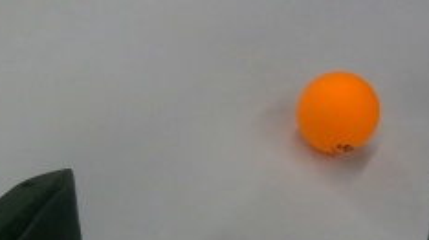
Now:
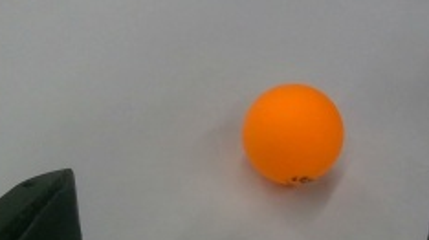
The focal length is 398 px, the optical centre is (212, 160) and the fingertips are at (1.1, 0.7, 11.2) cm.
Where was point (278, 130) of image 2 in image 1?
[328, 106]
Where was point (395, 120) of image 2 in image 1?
[421, 110]
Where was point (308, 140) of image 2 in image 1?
[353, 114]
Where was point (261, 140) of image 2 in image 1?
[312, 115]
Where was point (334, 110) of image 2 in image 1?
[373, 94]
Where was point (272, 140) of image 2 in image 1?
[323, 114]
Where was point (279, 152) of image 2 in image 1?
[328, 124]
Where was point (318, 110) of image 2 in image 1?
[360, 94]
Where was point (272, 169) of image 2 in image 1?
[320, 138]
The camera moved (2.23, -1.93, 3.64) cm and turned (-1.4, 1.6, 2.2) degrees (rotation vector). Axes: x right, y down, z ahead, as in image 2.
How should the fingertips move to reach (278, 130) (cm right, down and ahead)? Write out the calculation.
In image 1: (328, 106)
Lens distortion: small
With the camera's turn undone = (328, 106) rotated by (1.4, -1.6, -2.2) degrees = (314, 92)
Disparity in y = 92 - 130 = -38 px
Pixels from centre = 92 - 160 = -68 px
Depth = (focal length * move down - pixels from centre * move ahead) / disparity = (398 * (-1.93) - (-68) * 3.64) / (-38) = (-768.14 - (-247.52)) / (-38) = -520.62 / (-38) = 13.7 cm
Right of the camera = (x - centre x) * depth / focal length = (278 - 212) * 13.7 / 398 = 2.3 cm
Down from the camera = (y - centre y) * depth / focal length = (130 - 160) * 13.7 / 398 = -1.0 cm
From the fingertips = (right, down, depth) - fingertips = (2.3, -1.0, 13.7) - (1.1, 0.7, 11.2) = (1.2, -1.7, 2.5) cm
Between the fingers? no
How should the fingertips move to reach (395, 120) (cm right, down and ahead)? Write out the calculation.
In image 1: (421, 110)
Lens distortion: small
With the camera's turn undone = (421, 110) rotated by (1.4, -1.6, -2.2) degrees = (406, 93)
Disparity in y = 93 - 120 = -27 px
Pixels from centre = 93 - 160 = -67 px
Depth = (focal length * move down - pixels from centre * move ahead) / disparity = (398 * (-1.93) - (-67) * 3.64) / (-27) = (-768.14 - (-243.88)) / (-27) = -524.26 / (-27) = 19.4 cm
Right of the camera = (x - centre x) * depth / focal length = (395 - 212) * 19.4 / 398 = 8.9 cm
Down from the camera = (y - centre y) * depth / focal length = (120 - 160) * 19.4 / 398 = -1.9 cm
From the fingertips = (right, down, depth) - fingertips = (8.9, -1.9, 19.4) - (1.1, 0.7, 11.2) = (7.8, -2.6, 8.2) cm
Between the fingers? no
